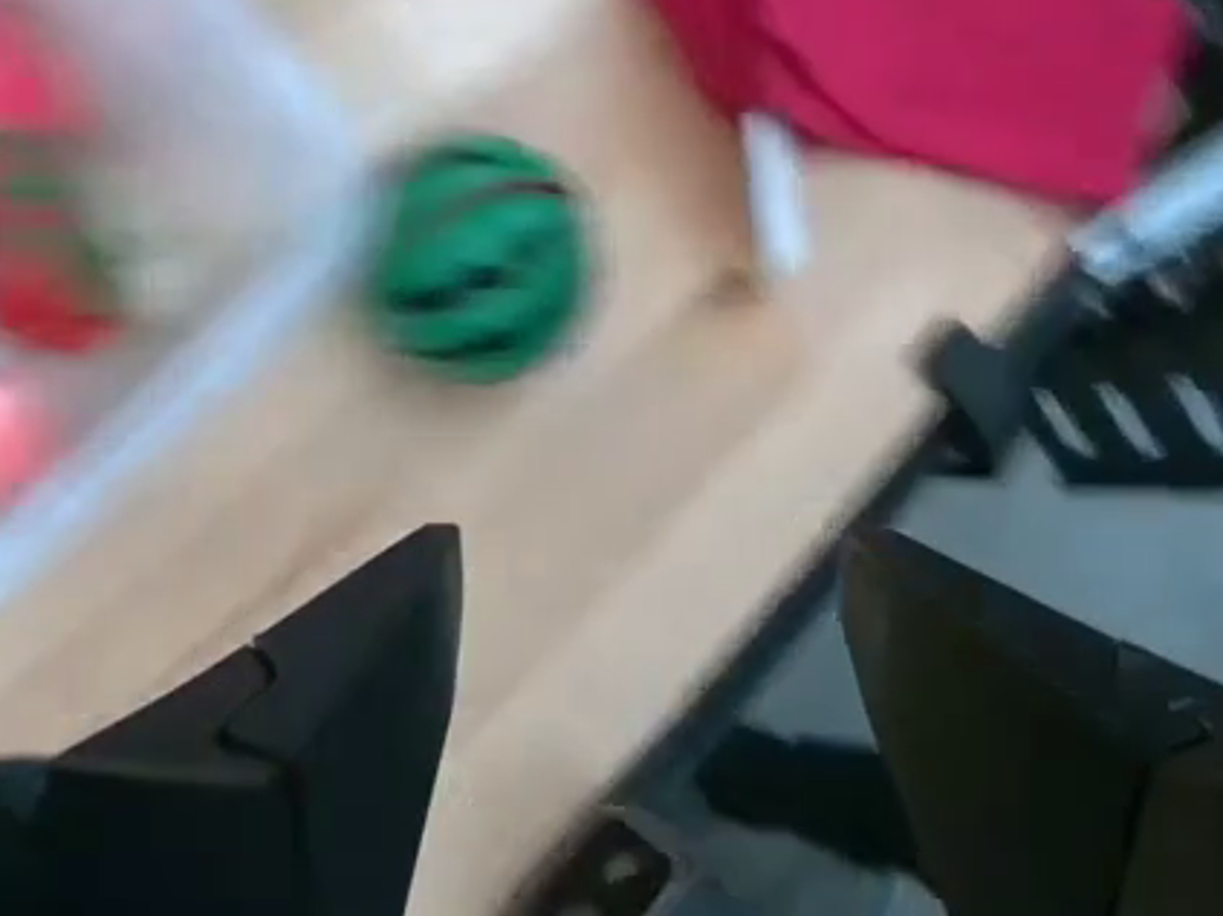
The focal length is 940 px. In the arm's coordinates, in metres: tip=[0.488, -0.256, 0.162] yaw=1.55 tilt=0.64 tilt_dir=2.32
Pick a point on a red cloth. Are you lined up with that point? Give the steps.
Red cloth: pixel (903, 13)
Spot straight below the gripper: (332, 524)
Offset right in the image ≈ 0.191 m
Offset up in the image ≈ 0.176 m
Image right, in the arm's axes = (cos(yaw), sin(yaw)) = (cos(1.55), sin(1.55)) = (0.021, 1.000)
Image up, in the arm's axes = (-sin(yaw), cos(yaw)) = (-1.000, 0.021)
Move = offset right × image right + offset up × image up = 0.191 × (0.021, 1.000) + 0.176 × (-1.000, 0.021) = (-0.172, 0.195) m
New position = tip + move = (0.488, -0.256) + (-0.172, 0.195) = (0.316, -0.061) m
Distance to move = √((-0.172)² + 0.195²) = 0.260 m
Lined up (within 0.02 m)? 0.260 ≥ 0.02, so no
